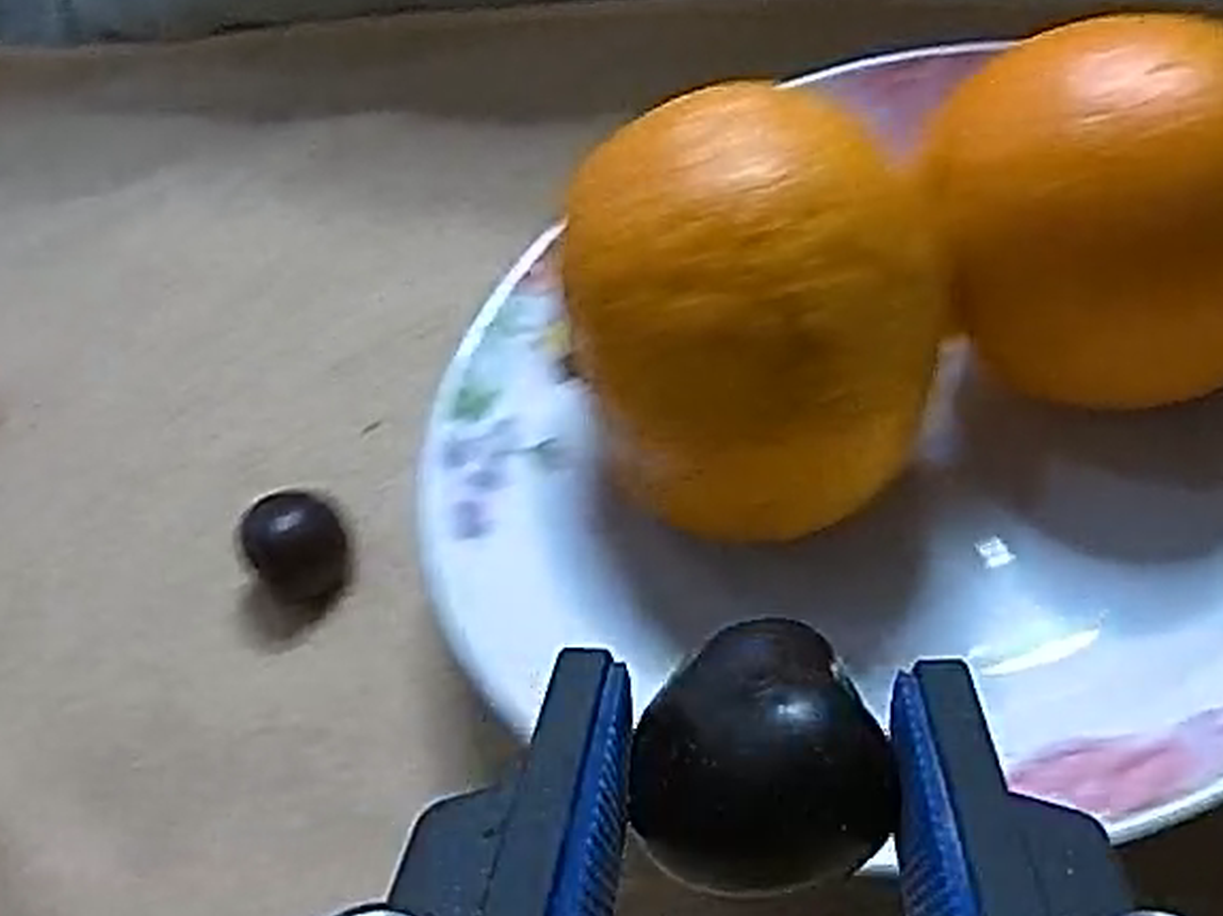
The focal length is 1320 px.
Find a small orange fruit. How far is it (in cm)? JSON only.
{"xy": [1132, 186], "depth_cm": 18.6}
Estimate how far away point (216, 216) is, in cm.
36.1
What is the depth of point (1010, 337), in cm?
20.6
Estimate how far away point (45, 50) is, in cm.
44.9
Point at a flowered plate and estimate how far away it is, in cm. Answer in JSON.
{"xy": [1166, 599], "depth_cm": 19.8}
